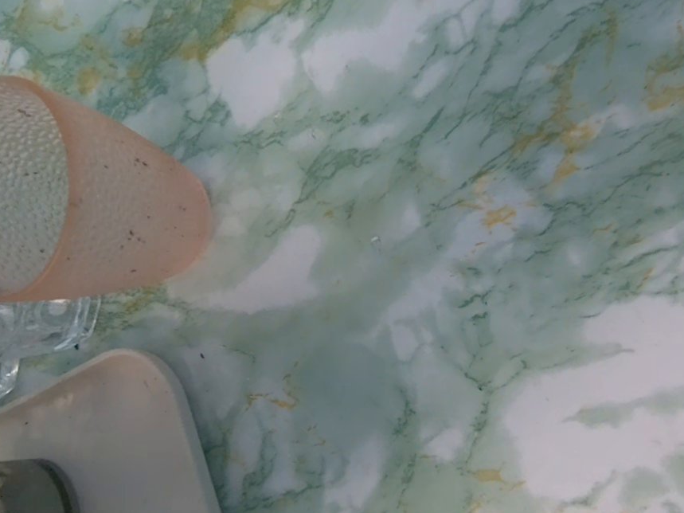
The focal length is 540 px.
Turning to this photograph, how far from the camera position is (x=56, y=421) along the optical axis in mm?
305

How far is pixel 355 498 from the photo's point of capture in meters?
0.22

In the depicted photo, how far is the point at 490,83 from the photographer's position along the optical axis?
0.21m

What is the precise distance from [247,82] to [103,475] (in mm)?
199

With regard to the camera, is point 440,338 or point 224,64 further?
point 224,64

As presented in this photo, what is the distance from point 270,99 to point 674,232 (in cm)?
17.7

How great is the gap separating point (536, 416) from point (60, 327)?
0.25 meters

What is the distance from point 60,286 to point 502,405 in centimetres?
17.0

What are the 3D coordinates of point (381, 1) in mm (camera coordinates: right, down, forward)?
(19, -98, 234)

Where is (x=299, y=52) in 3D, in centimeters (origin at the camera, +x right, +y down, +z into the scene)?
(-1.6, -8.3, 25.1)

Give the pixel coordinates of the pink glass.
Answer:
[76,193]

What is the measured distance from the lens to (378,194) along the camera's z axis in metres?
0.23

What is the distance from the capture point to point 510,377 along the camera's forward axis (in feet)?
0.64

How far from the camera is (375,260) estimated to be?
0.742 ft

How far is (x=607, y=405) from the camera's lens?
0.18 meters

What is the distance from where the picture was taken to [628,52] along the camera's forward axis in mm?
186

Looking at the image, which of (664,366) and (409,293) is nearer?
(664,366)

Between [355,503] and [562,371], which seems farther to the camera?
[355,503]
